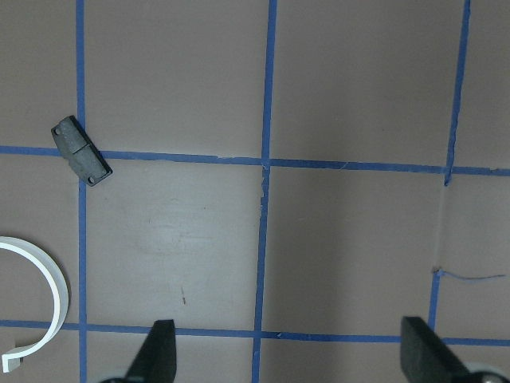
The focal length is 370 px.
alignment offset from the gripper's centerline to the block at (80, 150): 9.4 inches left, 3.0 inches up.
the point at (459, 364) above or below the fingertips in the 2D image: Below.
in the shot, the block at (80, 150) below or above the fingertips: Above.
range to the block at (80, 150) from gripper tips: 16.0 inches.
